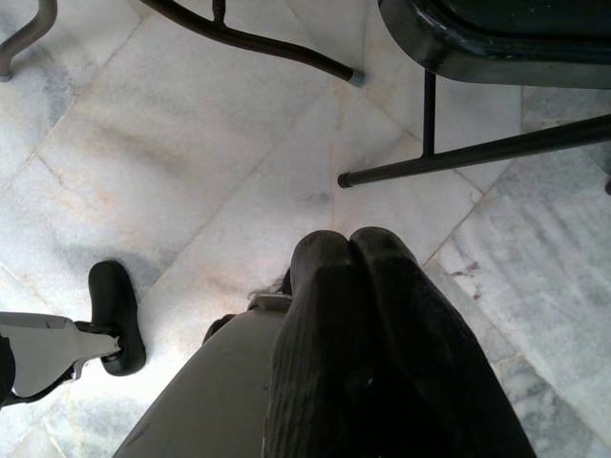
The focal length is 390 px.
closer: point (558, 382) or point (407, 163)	Point (407, 163)
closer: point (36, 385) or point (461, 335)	Point (461, 335)
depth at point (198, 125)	65.0 cm
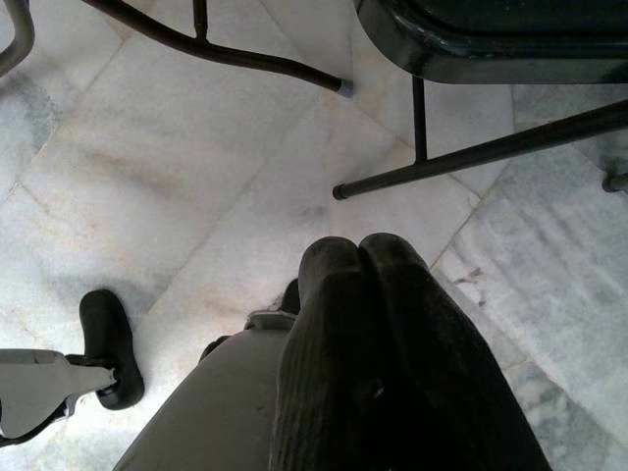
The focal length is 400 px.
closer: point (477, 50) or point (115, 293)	Point (477, 50)
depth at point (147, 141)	65.3 cm
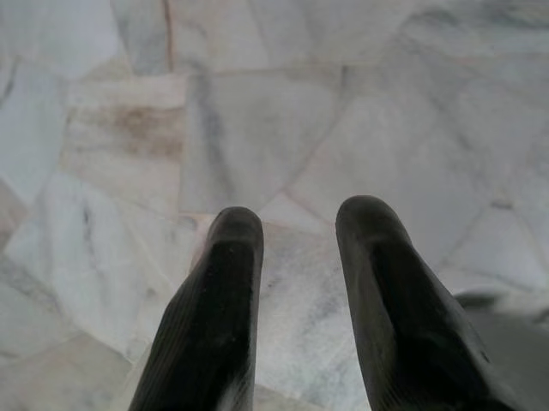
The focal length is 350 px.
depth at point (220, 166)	75.0 cm
